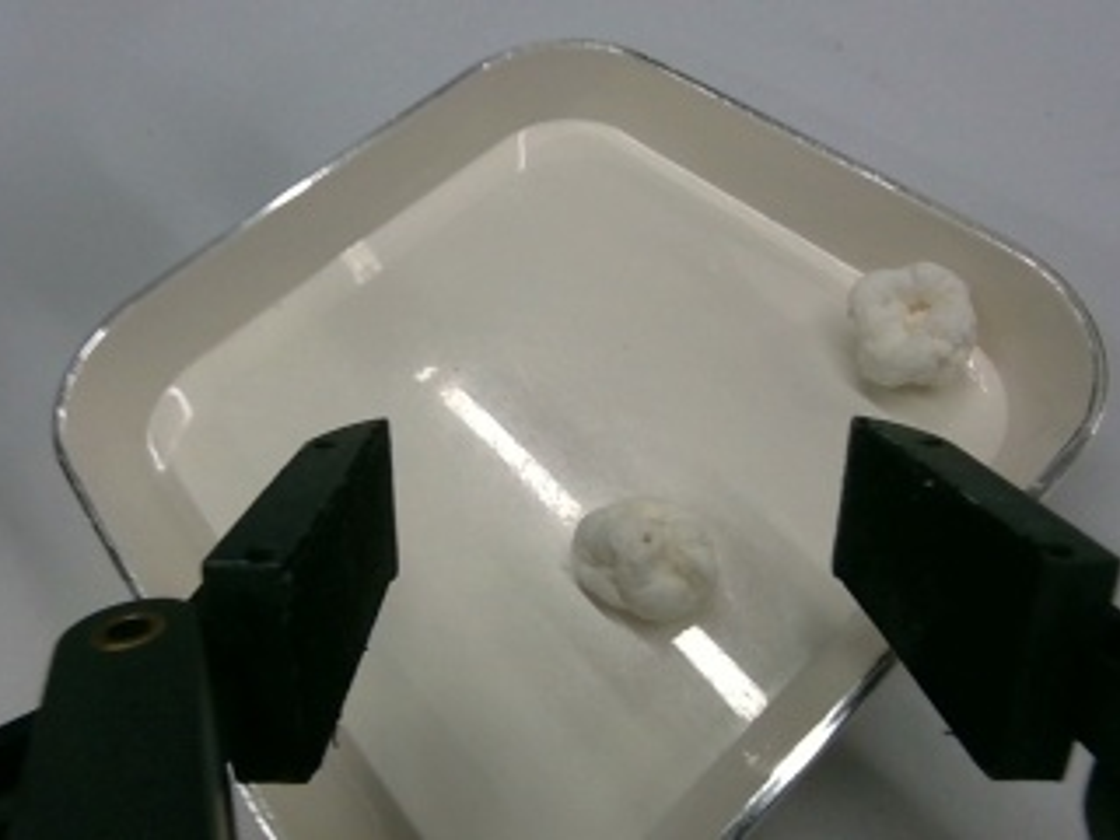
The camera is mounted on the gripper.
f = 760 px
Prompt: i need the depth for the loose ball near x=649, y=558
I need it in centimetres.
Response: 12 centimetres

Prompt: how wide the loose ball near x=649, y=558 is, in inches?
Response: 1 inch

